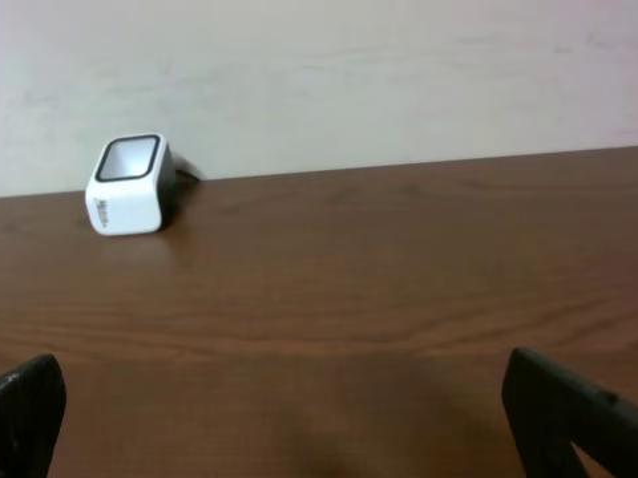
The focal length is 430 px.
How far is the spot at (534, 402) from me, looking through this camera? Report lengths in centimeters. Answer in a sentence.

The spot at (534, 402) is at a depth of 8.5 cm.

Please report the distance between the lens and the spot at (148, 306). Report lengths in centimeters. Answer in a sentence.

The distance from the camera to the spot at (148, 306) is 37.3 cm.

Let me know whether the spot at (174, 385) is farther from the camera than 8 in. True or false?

True.

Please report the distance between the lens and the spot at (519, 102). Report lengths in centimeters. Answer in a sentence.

The spot at (519, 102) is at a depth of 54.1 cm.

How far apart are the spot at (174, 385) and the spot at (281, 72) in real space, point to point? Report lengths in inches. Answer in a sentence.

The spot at (281, 72) lies at a distance from the spot at (174, 385) of about 15.2 in.

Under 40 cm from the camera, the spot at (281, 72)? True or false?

False.

